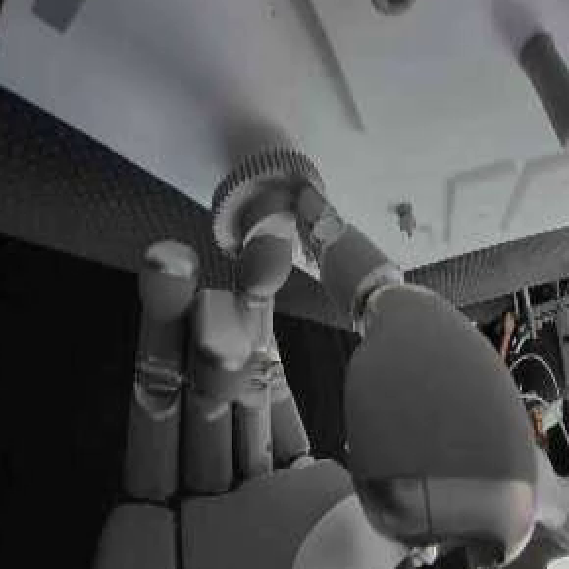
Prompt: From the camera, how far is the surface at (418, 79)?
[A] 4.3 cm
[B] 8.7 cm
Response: B

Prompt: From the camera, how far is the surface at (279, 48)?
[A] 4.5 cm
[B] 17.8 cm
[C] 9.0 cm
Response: C

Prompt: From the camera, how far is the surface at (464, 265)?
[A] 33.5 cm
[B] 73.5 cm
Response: A

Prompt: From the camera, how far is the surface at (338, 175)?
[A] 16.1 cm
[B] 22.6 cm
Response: A

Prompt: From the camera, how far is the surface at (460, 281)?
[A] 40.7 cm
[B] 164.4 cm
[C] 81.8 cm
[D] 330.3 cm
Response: A

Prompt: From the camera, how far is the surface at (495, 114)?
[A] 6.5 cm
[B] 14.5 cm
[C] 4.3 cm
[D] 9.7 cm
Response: D

